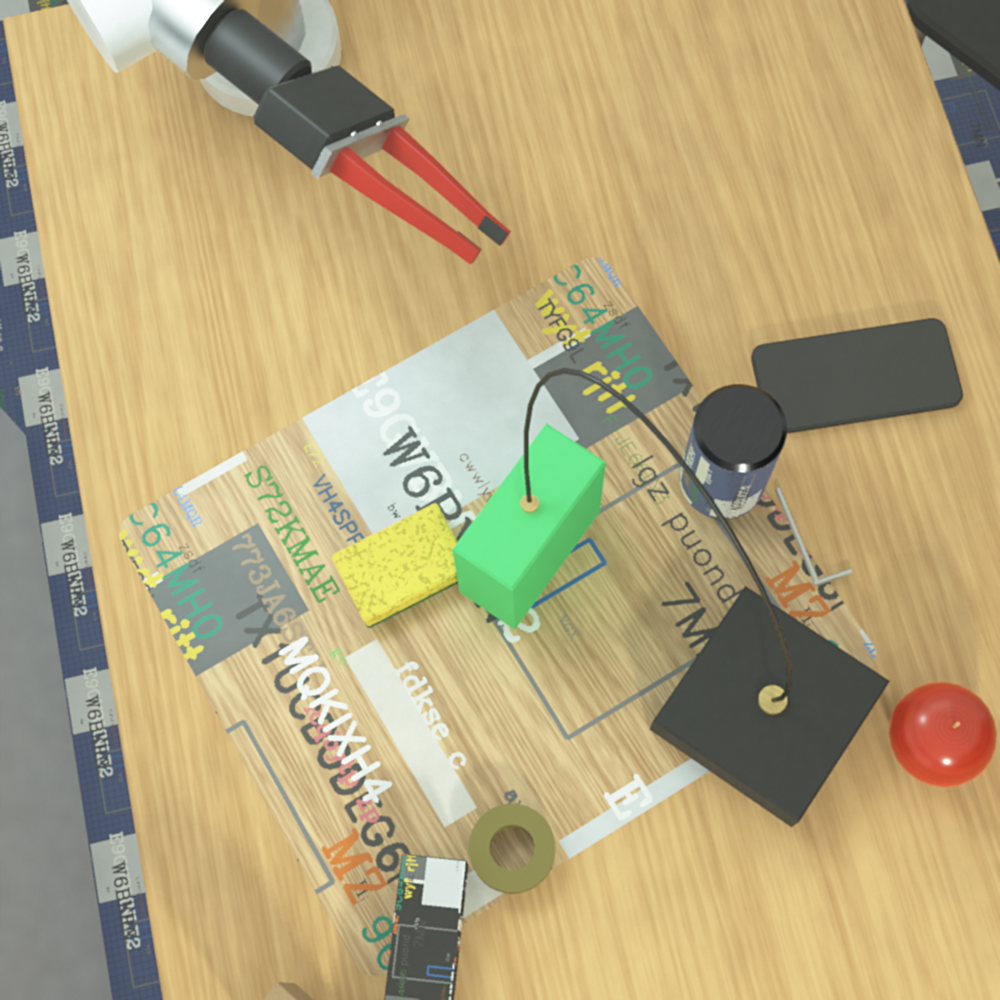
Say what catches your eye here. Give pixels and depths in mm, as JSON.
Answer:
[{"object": "hex key", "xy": [803, 548], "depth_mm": 1214}, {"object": "can", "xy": [733, 449], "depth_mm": 1114}]

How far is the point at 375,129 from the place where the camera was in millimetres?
1062

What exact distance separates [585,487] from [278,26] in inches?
18.34

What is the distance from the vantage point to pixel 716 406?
1.12 m

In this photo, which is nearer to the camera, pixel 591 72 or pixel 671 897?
pixel 671 897

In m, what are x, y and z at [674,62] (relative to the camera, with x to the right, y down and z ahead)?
(0.147, -0.370, 1.349)

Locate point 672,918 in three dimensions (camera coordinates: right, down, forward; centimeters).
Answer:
(12.3, 29.8, 113.8)

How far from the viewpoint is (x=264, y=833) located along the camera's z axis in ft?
3.81

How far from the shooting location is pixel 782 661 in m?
1.15

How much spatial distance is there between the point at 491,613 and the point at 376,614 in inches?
3.45

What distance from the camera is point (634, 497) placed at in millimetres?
1233

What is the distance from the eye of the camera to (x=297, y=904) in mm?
1147

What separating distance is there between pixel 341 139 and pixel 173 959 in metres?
0.58

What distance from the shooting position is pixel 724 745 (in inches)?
44.64

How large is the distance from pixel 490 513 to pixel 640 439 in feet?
0.63

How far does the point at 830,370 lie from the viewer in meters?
1.25

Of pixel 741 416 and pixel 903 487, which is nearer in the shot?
pixel 741 416

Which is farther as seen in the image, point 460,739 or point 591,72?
point 591,72
